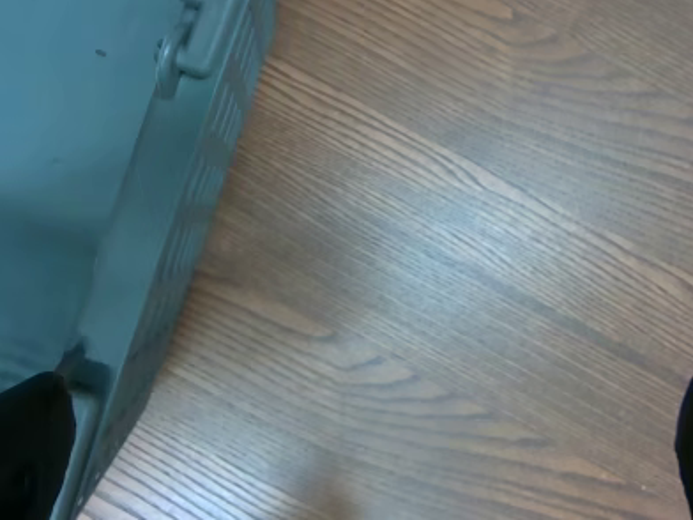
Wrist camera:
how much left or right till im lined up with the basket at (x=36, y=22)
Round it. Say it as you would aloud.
nine inches left
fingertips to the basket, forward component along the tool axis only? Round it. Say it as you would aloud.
fourteen inches
